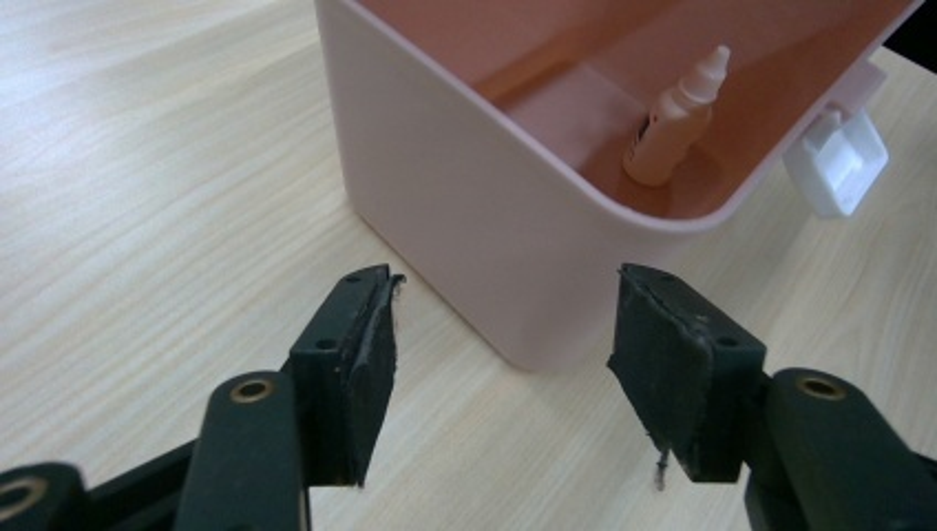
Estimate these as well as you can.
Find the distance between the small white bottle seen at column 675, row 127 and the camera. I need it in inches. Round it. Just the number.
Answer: 10
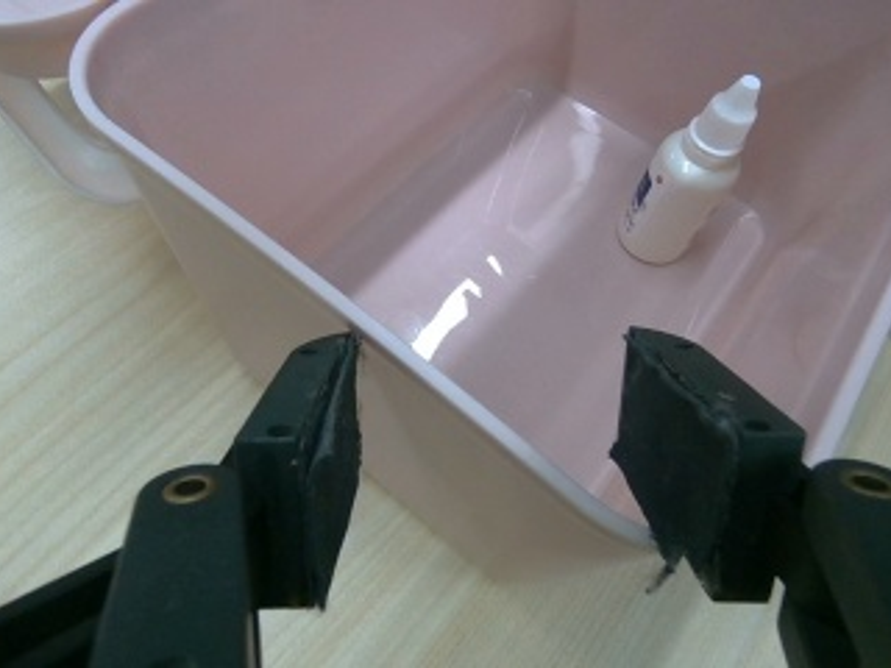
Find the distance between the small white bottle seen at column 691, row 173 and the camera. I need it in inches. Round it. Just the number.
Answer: 9
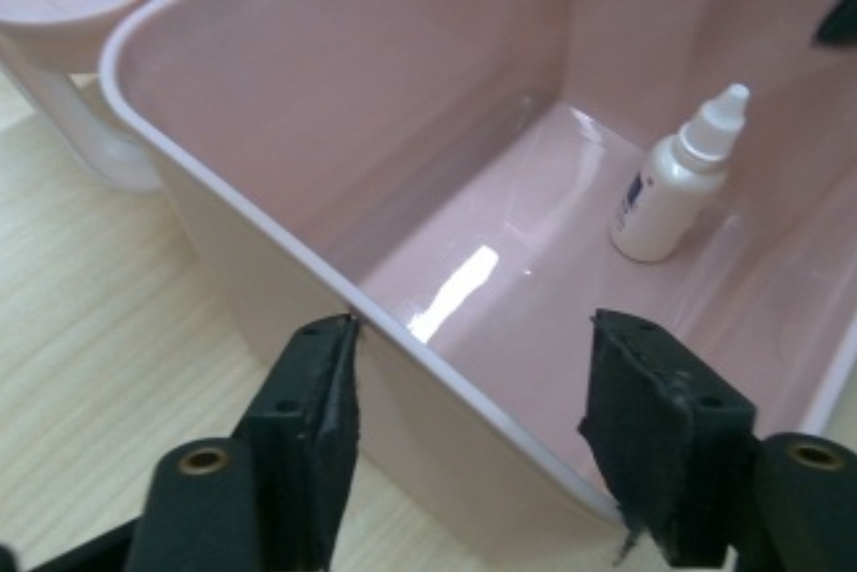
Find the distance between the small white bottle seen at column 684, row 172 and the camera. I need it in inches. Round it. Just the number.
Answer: 9
